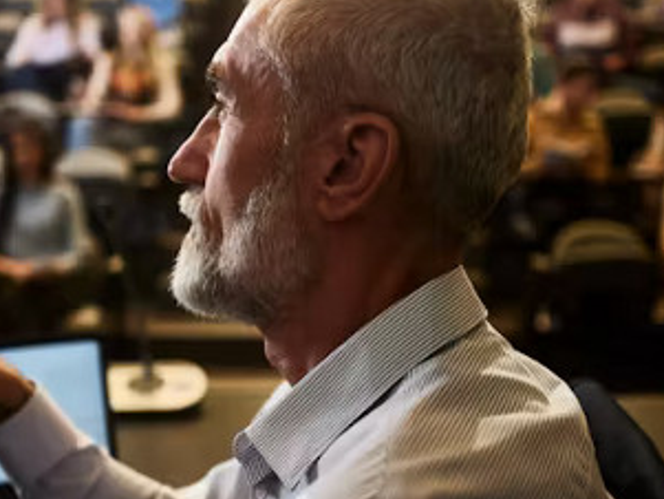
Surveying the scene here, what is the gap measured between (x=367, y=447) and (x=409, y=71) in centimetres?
29

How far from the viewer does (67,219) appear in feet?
14.7

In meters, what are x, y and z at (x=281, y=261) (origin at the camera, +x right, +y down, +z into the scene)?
(-0.04, 0.01, 1.10)

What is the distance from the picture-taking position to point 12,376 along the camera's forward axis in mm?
1459

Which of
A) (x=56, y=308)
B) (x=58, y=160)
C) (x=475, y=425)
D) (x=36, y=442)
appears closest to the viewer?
(x=475, y=425)

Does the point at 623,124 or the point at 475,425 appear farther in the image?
the point at 623,124

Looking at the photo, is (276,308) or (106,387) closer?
(276,308)

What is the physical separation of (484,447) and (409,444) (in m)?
0.05

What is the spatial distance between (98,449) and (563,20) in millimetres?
6875

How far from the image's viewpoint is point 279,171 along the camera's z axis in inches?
42.8

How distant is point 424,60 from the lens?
3.36ft

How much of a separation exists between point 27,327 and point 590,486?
3578 mm

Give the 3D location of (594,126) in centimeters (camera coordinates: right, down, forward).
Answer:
(110, -51, 559)

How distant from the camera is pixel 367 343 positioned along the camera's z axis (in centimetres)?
107

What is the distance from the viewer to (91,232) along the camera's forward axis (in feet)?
15.2

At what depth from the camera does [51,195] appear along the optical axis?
4.47m

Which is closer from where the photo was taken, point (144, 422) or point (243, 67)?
point (243, 67)

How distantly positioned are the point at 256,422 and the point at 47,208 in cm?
351

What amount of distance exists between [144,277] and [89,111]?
1.41 m

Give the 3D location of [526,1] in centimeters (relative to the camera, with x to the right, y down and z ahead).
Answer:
(16, -20, 109)

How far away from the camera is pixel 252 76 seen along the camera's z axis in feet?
3.59

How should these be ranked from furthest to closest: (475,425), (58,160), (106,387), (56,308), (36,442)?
1. (58,160)
2. (56,308)
3. (106,387)
4. (36,442)
5. (475,425)

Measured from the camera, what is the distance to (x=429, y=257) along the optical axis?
111cm
